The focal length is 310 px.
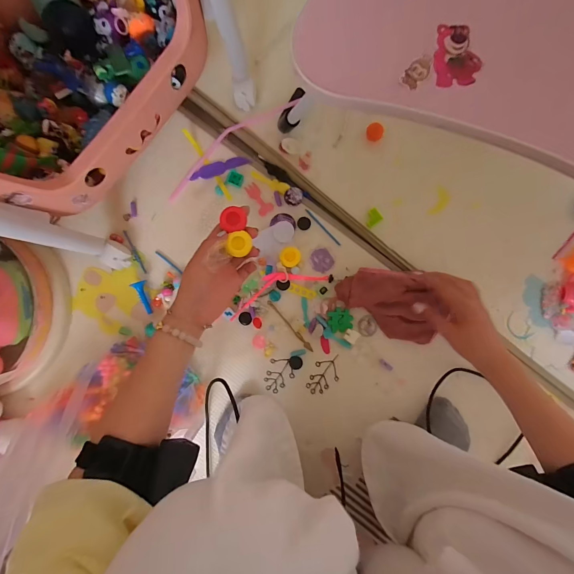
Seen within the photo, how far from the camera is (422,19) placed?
1.115 feet

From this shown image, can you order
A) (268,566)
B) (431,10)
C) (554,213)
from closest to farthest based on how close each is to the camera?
1. (268,566)
2. (431,10)
3. (554,213)

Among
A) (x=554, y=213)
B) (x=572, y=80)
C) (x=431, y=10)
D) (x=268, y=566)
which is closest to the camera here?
(x=268, y=566)

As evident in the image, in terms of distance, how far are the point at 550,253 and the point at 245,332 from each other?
1.619 feet

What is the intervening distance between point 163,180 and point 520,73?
1.536 ft

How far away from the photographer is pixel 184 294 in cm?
34.7

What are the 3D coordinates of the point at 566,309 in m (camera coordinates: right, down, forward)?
(0.426, 0.034, 0.472)

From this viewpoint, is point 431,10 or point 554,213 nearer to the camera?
point 431,10

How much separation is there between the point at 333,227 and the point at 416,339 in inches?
8.61

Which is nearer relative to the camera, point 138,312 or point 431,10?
point 431,10

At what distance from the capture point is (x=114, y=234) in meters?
0.500

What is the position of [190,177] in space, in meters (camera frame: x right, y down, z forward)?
(-0.156, -0.176, 0.499)

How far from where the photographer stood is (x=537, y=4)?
0.276 m

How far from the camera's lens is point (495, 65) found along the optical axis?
32.1 centimetres

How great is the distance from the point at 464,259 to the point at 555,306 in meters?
0.147

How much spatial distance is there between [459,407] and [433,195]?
1.111ft

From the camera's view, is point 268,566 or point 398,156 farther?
point 398,156

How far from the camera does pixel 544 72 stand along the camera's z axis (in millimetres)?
290

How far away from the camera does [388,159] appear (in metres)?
0.486

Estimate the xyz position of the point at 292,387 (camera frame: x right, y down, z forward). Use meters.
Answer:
(0.009, 0.160, 0.496)

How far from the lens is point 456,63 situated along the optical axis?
0.238 metres

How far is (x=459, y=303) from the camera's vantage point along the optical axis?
0.403 meters

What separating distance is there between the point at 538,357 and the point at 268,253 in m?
0.453
